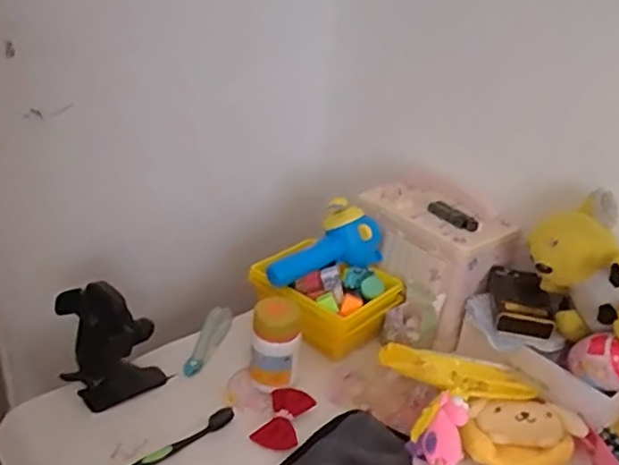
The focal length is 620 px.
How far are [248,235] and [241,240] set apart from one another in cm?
1.3

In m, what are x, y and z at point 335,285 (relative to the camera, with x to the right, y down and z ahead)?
(0.029, 0.059, 0.690)

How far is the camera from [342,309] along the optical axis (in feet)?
2.223

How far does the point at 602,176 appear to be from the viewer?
723 millimetres

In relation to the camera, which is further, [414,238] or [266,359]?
[414,238]

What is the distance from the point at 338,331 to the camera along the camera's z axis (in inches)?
26.49

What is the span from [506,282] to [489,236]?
0.056m

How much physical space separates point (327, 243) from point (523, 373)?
25.6cm

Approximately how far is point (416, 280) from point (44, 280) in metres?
0.483

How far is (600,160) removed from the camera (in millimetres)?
725

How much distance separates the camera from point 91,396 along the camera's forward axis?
2.048 feet

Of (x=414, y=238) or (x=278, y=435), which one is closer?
(x=278, y=435)

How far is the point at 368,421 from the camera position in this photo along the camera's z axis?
619mm

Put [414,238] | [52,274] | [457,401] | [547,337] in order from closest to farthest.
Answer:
1. [457,401]
2. [547,337]
3. [414,238]
4. [52,274]

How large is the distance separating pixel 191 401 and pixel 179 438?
0.049 m

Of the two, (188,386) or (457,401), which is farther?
(188,386)

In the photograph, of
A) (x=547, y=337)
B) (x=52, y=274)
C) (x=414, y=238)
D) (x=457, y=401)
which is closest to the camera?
(x=457, y=401)

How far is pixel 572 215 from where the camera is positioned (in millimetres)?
605

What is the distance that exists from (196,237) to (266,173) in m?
0.149

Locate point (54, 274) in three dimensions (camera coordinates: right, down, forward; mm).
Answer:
(-336, 55, 835)

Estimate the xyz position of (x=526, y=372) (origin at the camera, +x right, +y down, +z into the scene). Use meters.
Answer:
(0.234, 0.151, 0.659)

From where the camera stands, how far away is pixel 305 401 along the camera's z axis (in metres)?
0.626

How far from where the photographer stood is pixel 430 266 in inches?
27.85
